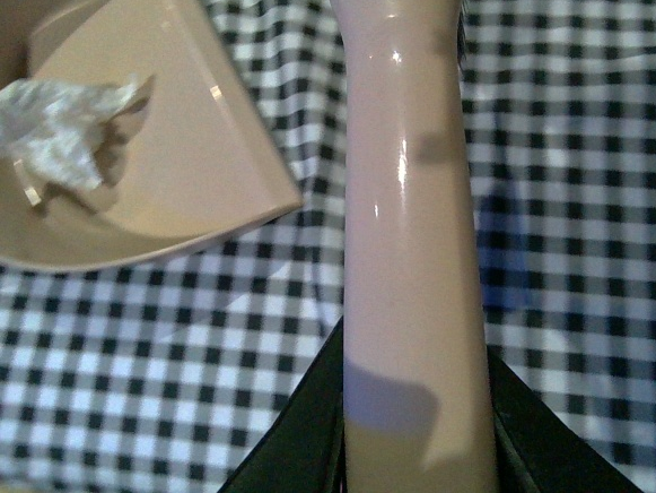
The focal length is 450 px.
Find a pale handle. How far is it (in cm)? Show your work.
Location: (413, 232)
Edge pixels: (345, 224), (472, 218)
Apparent span = √((472 − 345)² + (224 − 218)²) = 127 px
Real span ≈ 2.3 cm
Distance = focal length × real span / apparent span = 450 × 2.3 / 127 = 8.1 cm
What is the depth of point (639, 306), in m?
0.228
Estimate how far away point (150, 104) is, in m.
0.277
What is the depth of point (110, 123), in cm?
27.6
